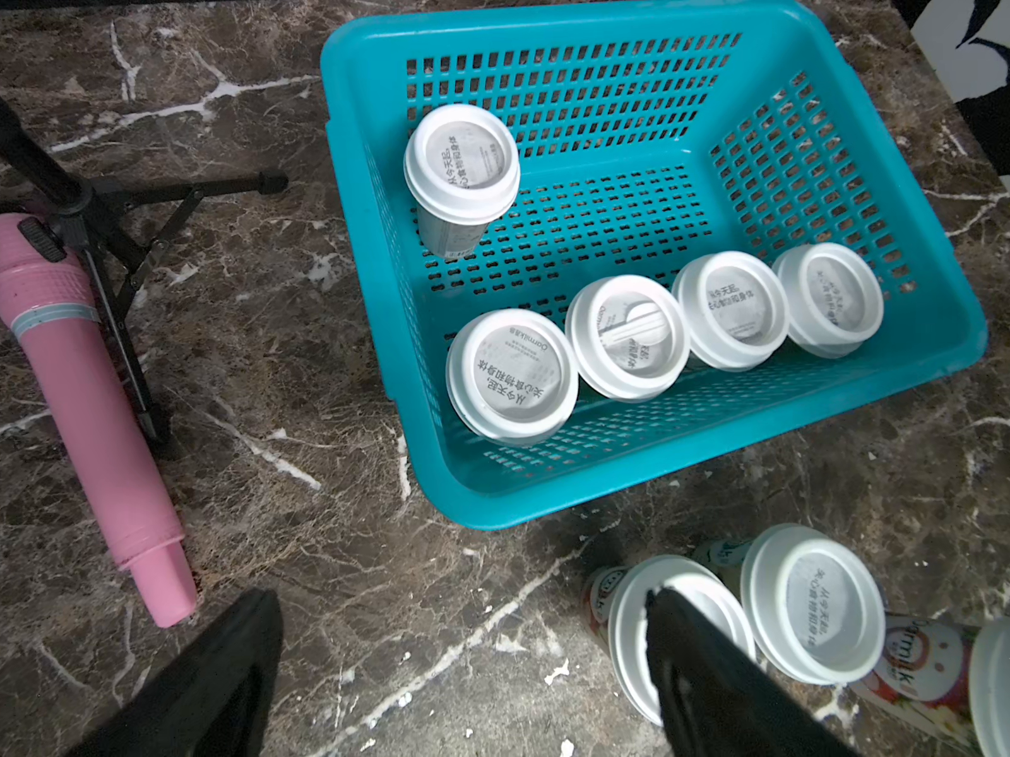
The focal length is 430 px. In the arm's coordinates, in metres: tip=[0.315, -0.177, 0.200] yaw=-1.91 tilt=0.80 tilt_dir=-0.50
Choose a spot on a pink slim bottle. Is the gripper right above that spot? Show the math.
Pink slim bottle: at (41, 295)
Going straight down, the gripper lands at: (414, 549)
Offset right in the image ~ -0.210 m
Offset up in the image ~ 0.125 m
Image right, in the arm's axes = (cos(yaw), sin(yaw)) = (cos(-1.91), sin(-1.91)) = (-0.333, -0.943)
Image up, in the arm's axes = (-sin(yaw), cos(yaw)) = (0.943, -0.333)
Move = offset right * image right + offset up * image up = -0.210 * (-0.333, -0.943) + 0.125 * (0.943, -0.333) = (0.188, 0.156) m
New position = tip + move = (0.315, -0.177) + (0.188, 0.156) = (0.503, -0.021) m
Distance to move = sqrt(0.188**2 + 0.156**2) = 0.244 m
Lined up (within 0.02 m)? 0.244 >= 0.02, so no
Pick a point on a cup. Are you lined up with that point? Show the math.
Cup: at (462, 153)
Going straight down, the gripper lands at: (414, 549)
Offset right in the image ~ 0.017 m
Offset up in the image ~ 0.212 m
Image right, in the arm's axes = (cos(yaw), sin(yaw)) = (cos(-1.91), sin(-1.91)) = (-0.333, -0.943)
Image up, in the arm's axes = (-sin(yaw), cos(yaw)) = (0.943, -0.333)
Move = offset right * image right + offset up * image up = 0.017 * (-0.333, -0.943) + 0.212 * (0.943, -0.333) = (0.194, -0.087) m
New position = tip + move = (0.315, -0.177) + (0.194, -0.087) = (0.509, -0.264) m
Distance to move = sqrt(0.194**2 + (-0.087)**2) = 0.213 m
Lined up (within 0.02 m)? 0.213 >= 0.02, so no
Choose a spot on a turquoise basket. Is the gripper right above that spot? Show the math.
Turquoise basket: at (702, 137)
Going straight down, the gripper lands at: (414, 549)
Offset right in the image ~ 0.239 m
Offset up in the image ~ 0.312 m
Image right, in the arm's axes = (cos(yaw), sin(yaw)) = (cos(-1.91), sin(-1.91)) = (-0.333, -0.943)
Image up, in the arm's axes = (-sin(yaw), cos(yaw)) = (0.943, -0.333)
Move = offset right * image right + offset up * image up = 0.239 * (-0.333, -0.943) + 0.312 * (0.943, -0.333) = (0.215, -0.329) m
New position = tip + move = (0.315, -0.177) + (0.215, -0.329) = (0.530, -0.506) m
Distance to move = sqrt(0.215**2 + (-0.329)**2) = 0.393 m
Lined up (within 0.02 m)? 0.393 >= 0.02, so no
